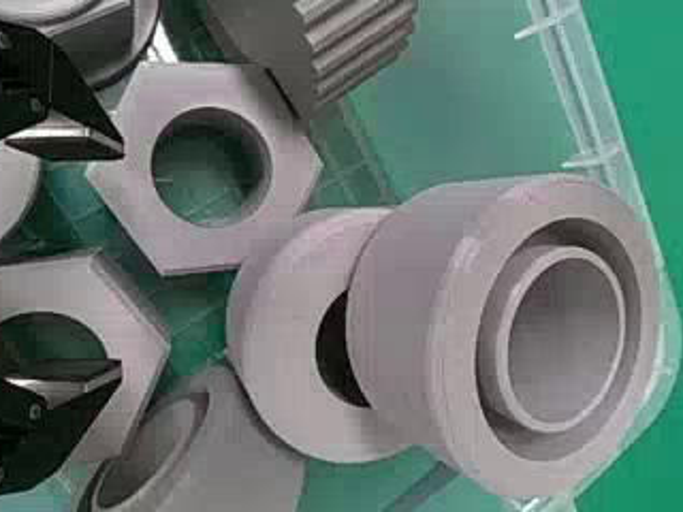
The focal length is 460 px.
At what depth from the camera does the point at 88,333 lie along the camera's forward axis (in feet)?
0.743

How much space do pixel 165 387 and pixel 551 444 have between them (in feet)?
0.613

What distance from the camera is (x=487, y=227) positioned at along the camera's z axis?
0.404 feet

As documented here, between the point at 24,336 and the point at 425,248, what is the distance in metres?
0.205

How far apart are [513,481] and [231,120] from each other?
17.9cm

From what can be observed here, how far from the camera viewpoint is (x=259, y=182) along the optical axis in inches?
9.06

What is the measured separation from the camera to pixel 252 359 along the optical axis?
15.5cm

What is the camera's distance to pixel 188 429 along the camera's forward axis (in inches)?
7.15

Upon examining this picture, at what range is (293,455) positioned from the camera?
0.187 meters

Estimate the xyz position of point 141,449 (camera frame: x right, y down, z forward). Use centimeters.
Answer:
(-8.8, 8.5, 19.8)

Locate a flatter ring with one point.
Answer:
(293, 321)

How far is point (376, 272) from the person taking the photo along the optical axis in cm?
14.5

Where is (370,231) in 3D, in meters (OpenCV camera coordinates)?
(0.010, -0.009, 0.165)

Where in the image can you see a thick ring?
(421,289)

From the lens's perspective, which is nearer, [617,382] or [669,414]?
[617,382]

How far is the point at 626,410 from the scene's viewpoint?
15.2cm

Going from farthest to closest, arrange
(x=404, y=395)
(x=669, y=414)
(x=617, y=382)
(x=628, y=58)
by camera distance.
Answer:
(x=669, y=414), (x=628, y=58), (x=617, y=382), (x=404, y=395)

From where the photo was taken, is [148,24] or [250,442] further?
[148,24]

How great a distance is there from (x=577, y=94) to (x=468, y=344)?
0.305ft
